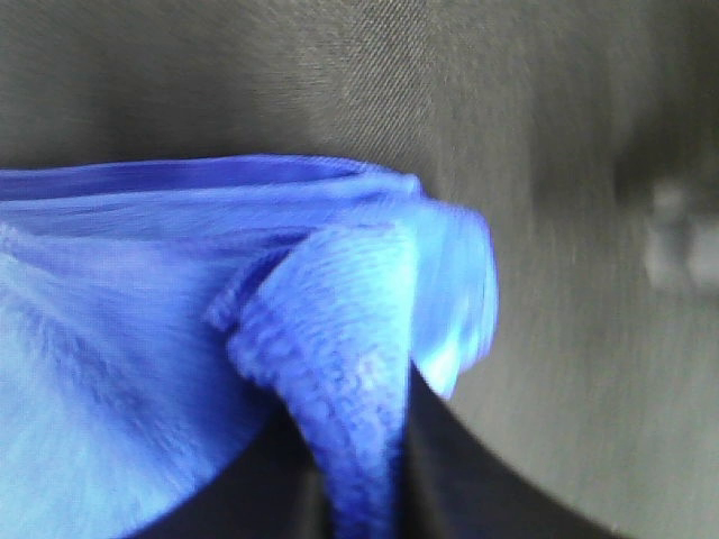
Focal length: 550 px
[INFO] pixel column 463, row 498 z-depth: 67 millimeters
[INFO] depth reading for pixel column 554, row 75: 254 millimeters
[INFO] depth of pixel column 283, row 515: 64 millimeters
